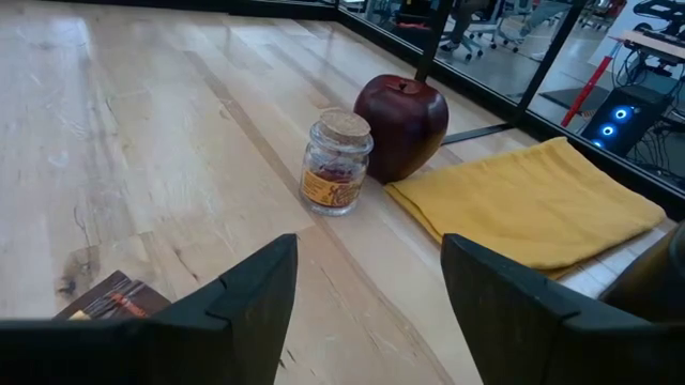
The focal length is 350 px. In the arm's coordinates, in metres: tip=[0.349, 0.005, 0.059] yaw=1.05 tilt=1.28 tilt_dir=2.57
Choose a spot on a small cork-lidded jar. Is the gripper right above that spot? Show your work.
Small cork-lidded jar: pixel (337, 162)
Going straight down, the gripper lands at: (338, 362)
Gap right in the image ≈ -0.008 m
Gap up in the image ≈ 0.098 m
Image right, in the arm's axes = (cos(yaw), sin(yaw)) = (cos(1.05), sin(1.05)) = (0.498, 0.867)
Image up, in the arm's axes = (-sin(yaw), cos(yaw)) = (-0.867, 0.498)
Move = gap right × image right + gap up × image up = -0.008 × (0.498, 0.867) + 0.098 × (-0.867, 0.498) = (-0.089, 0.042) m
Goal = tip + move = (0.349, 0.005) + (-0.089, 0.042) = (0.260, 0.047) m
Length of the move = √((-0.089)² + 0.042²) = 0.098 m
Lined up (within 0.02 m)? 0.098 ≥ 0.02, so no
